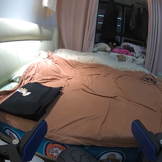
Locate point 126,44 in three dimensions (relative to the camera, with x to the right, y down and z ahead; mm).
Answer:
(1016, -865, 2027)

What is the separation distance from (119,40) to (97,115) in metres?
2.762

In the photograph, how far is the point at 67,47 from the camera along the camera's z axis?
1971 millimetres

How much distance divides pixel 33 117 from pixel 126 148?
462 millimetres

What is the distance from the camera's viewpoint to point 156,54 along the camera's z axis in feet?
5.278

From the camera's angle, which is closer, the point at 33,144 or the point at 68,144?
the point at 33,144

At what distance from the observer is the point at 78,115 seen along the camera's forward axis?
1.501 ft

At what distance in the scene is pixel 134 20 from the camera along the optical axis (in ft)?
6.017

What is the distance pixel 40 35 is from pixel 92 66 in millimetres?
954

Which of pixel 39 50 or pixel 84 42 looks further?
pixel 84 42

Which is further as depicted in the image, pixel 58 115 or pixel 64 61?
pixel 64 61

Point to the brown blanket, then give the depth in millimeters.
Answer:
(104,94), 681 millimeters

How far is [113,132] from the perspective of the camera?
0.360 m

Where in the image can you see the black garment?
[30, 100]

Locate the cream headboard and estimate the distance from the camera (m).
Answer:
[10,55], 0.789 m

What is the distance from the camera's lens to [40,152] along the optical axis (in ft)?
1.334

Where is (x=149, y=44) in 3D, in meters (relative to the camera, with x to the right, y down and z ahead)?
(1.355, -0.782, 1.605)

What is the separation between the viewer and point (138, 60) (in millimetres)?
1866

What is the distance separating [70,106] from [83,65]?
86.3 cm

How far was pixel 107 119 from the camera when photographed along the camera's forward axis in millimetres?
438
